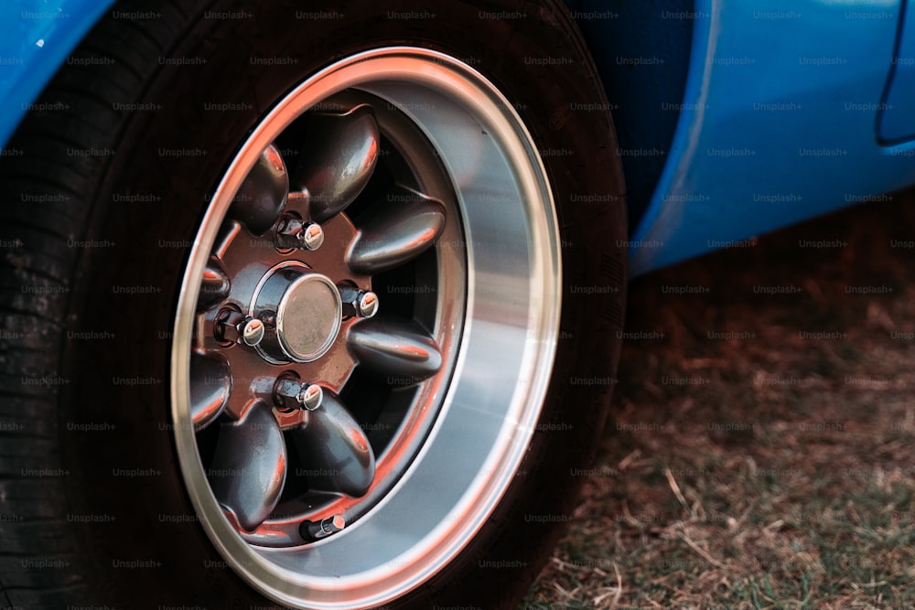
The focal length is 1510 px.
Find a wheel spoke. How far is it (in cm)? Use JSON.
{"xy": [250, 465], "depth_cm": 107.9}
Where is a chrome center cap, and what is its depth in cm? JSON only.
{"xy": [296, 315], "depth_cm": 106.6}
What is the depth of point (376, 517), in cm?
115.6
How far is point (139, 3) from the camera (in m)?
0.92
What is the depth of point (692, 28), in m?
1.16
